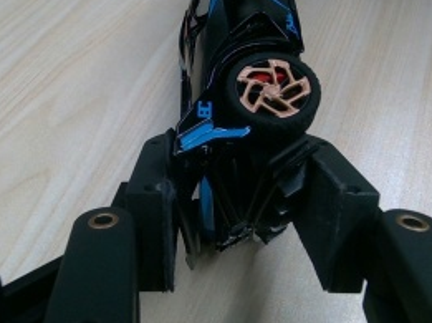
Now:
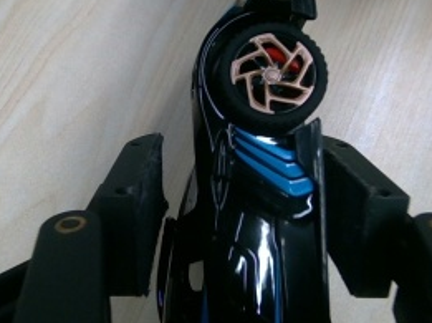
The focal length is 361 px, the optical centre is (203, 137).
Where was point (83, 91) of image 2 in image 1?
[88, 92]
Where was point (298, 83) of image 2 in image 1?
moved
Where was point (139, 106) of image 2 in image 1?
[134, 103]
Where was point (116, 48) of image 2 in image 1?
[119, 64]
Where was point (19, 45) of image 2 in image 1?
[40, 61]
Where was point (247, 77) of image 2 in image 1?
moved
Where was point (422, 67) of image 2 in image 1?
[370, 78]
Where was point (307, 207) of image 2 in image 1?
moved
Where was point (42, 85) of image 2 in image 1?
[54, 88]
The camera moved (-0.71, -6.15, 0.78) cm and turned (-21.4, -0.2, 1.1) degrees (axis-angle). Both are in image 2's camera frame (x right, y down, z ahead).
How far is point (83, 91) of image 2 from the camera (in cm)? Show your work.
Same point in image 1: (88, 92)
Lens distortion: small
Corrected for the turn = (88, 92) rotated by (21.4, 0.2, -1.1) degrees = (72, -56)
Shift in y = -56 - 91 = -147 px
Pixels from centre = -56 - 137 = -193 px
Depth = (focal length * move down - pixels from centre * move ahead) / shift = (361 * (-6.15) - (-193) * 0.78) / (-147) = (-2220.15 - (-150.54)) / (-147) = -2069.61 / (-147) = 14.1 cm
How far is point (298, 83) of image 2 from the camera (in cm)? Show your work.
Same point in image 1: it moved, so can't triangulate
Depth by eye ≈ 8.0 cm
